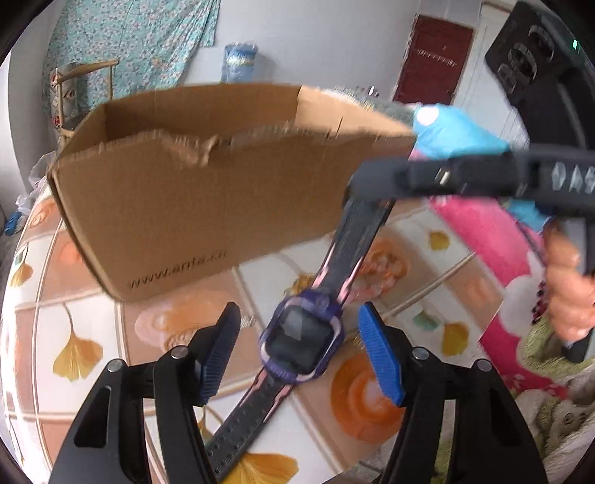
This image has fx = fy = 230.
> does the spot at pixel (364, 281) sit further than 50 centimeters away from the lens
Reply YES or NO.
NO
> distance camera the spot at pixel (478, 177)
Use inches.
It's roughly 2.5 inches from the lens.
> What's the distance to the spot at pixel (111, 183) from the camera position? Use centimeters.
8.2 centimeters, roughly.
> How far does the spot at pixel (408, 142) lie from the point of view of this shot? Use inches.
Depth: 8.2 inches.
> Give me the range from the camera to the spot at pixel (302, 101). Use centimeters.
I'd estimate 33.3 centimeters.
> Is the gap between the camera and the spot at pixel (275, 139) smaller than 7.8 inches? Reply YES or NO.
YES
